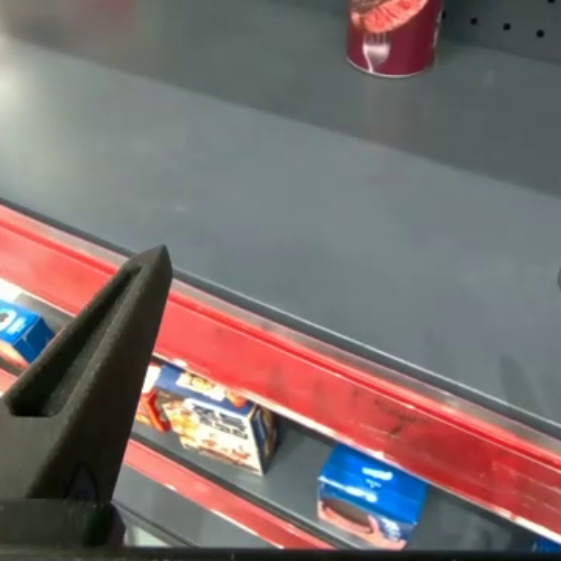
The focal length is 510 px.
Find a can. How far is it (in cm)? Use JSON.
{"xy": [391, 24], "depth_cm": 34.7}
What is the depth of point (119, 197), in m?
0.297
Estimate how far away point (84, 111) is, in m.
0.344
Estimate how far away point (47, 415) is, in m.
0.080
